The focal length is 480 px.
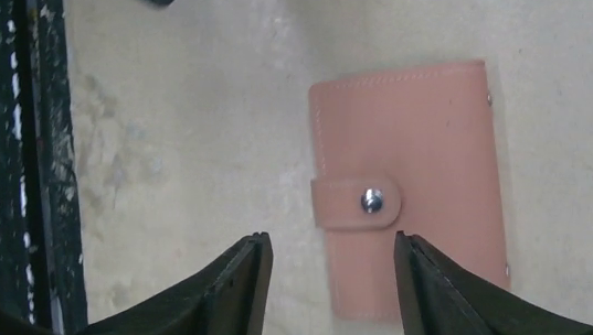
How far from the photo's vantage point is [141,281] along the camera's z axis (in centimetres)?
27.4

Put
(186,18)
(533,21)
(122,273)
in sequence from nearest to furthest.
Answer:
1. (533,21)
2. (186,18)
3. (122,273)

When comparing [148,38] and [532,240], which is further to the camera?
[148,38]

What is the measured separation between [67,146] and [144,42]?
7.7 centimetres

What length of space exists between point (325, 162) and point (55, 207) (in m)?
0.168

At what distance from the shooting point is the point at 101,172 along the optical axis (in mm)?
280

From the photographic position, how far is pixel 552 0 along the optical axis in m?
0.190

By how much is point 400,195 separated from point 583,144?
81mm

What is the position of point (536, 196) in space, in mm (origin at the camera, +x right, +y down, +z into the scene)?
(103, 13, 199)

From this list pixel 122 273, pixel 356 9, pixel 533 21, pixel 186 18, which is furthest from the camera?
pixel 122 273

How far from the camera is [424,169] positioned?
21.4 centimetres

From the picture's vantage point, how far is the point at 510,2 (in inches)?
7.73

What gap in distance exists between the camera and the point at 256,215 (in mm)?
247

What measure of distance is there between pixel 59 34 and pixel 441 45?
0.217 meters

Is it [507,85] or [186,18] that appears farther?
[186,18]

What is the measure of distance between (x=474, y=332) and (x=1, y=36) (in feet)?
1.051

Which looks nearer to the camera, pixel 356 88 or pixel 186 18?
pixel 356 88

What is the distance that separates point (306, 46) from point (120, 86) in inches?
4.33

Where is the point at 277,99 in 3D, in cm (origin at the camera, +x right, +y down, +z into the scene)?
(-0.9, -3.4, 23.8)

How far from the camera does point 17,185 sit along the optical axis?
0.298 metres

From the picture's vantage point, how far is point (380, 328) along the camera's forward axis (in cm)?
22.8

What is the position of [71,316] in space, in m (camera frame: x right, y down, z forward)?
(-0.130, 0.086, 0.295)

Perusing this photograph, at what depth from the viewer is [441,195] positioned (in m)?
0.213
